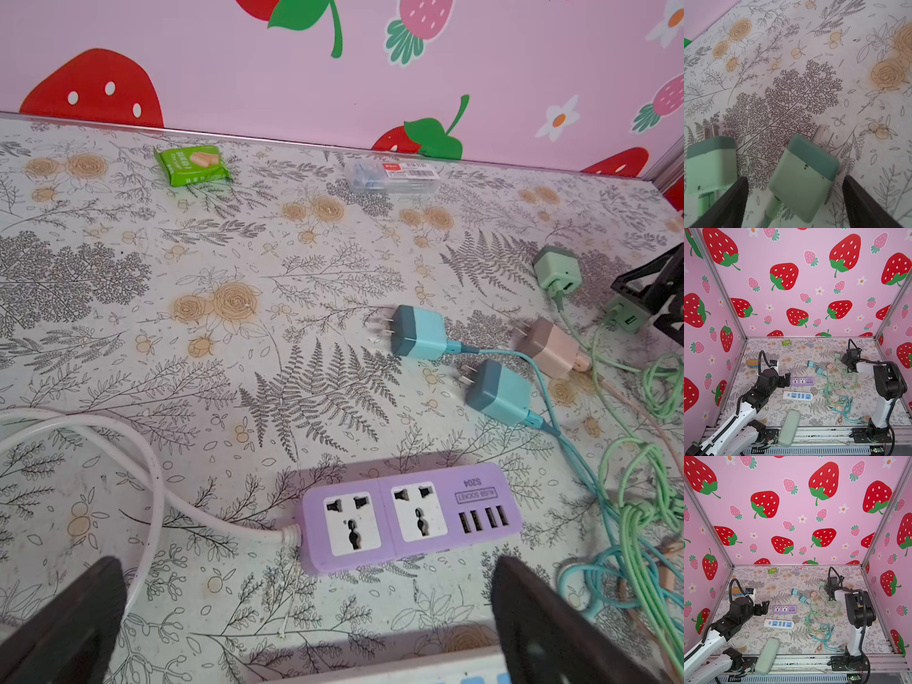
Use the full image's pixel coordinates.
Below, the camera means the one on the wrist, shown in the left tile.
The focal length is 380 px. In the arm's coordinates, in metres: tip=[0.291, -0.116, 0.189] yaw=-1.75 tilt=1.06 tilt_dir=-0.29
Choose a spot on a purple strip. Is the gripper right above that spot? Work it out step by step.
Purple strip: pixel (410, 512)
Spot straight below the gripper: (251, 612)
Error right in the picture: about 0.102 m
Error up in the picture: about 0.053 m
Picture right, in the arm's axes = (cos(yaw), sin(yaw)) = (cos(-1.75), sin(-1.75)) = (-0.178, -0.984)
Picture up, in the arm's axes = (-sin(yaw), cos(yaw)) = (0.984, -0.178)
Move = error right * picture right + error up * picture up = 0.102 * (-0.178, -0.984) + 0.053 * (0.984, -0.178) = (0.034, -0.110) m
New position = tip + move = (0.291, -0.116) + (0.034, -0.110) = (0.325, -0.226) m
Distance to move = sqrt(0.034^2 + (-0.110)^2) = 0.115 m
Lined up (within 0.02 m)? 0.115 >= 0.02, so no
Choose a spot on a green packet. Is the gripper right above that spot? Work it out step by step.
Green packet: pixel (191, 164)
Spot straight below the gripper: (251, 612)
Error right in the picture: about -0.097 m
Error up in the picture: about 0.385 m
Picture right, in the arm's axes = (cos(yaw), sin(yaw)) = (cos(-1.75), sin(-1.75)) = (-0.178, -0.984)
Picture up, in the arm's axes = (-sin(yaw), cos(yaw)) = (0.984, -0.178)
Move = error right * picture right + error up * picture up = -0.097 * (-0.178, -0.984) + 0.385 * (0.984, -0.178) = (0.396, 0.027) m
New position = tip + move = (0.291, -0.116) + (0.396, 0.027) = (0.687, -0.089) m
Distance to move = sqrt(0.396^2 + 0.027^2) = 0.397 m
Lined up (within 0.02 m)? 0.397 >= 0.02, so no
